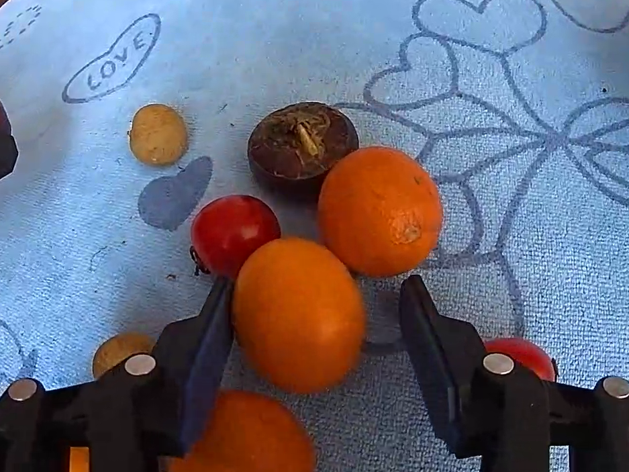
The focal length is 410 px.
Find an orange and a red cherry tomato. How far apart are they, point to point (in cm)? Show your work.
Orange: at (378, 207), depth: about 11.1 cm
Red cherry tomato: at (232, 225), depth: about 12.8 cm
Gap in the image plane: about 4.4 cm
Depth gap = 12.8 - 11.1 = 1.7 cm
Total distance = sqrt(gap in the image plane^2 + depth gap^2) = sqrt(4.4^2 + 1.7^2) = 4.7 cm
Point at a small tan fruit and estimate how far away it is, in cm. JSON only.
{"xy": [158, 129], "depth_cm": 16.1}
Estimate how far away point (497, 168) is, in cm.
14.7
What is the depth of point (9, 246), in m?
0.16
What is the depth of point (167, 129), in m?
0.16
